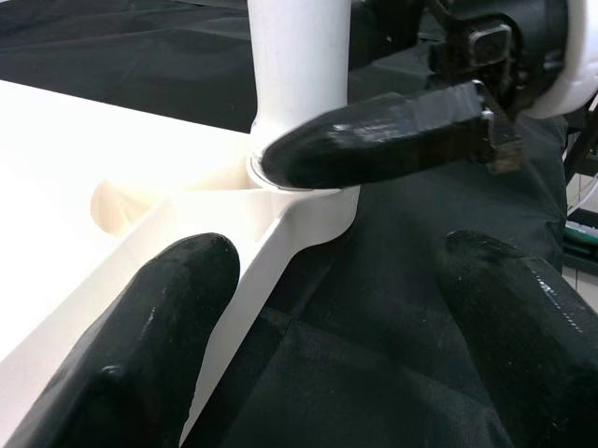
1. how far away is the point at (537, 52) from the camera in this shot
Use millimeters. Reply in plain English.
The point at (537, 52) sits about 117mm away.
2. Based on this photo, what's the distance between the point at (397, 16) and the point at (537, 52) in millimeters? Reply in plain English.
The distance is about 57mm.
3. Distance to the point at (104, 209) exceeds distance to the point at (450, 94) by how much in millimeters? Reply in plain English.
I'd say 76mm.
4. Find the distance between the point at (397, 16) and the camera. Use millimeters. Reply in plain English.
Somewhere near 150mm.
